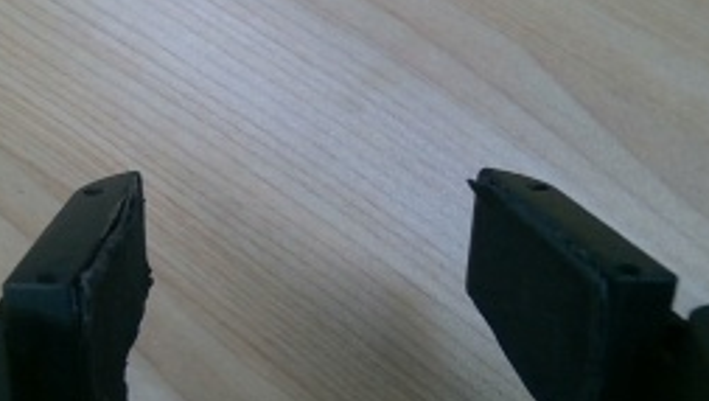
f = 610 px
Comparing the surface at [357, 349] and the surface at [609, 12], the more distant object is the surface at [609, 12].
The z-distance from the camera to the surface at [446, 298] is 132 millimetres.
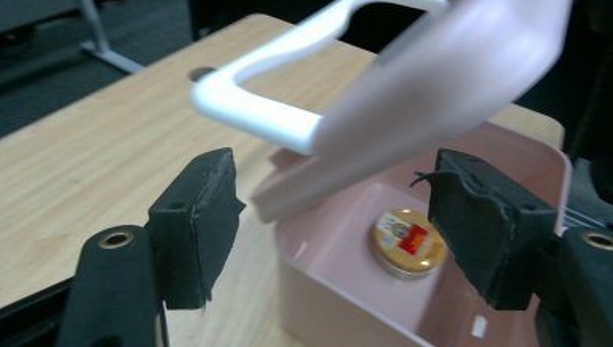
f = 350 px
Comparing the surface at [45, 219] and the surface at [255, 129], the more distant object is the surface at [45, 219].
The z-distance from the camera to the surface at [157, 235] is 74 millimetres.
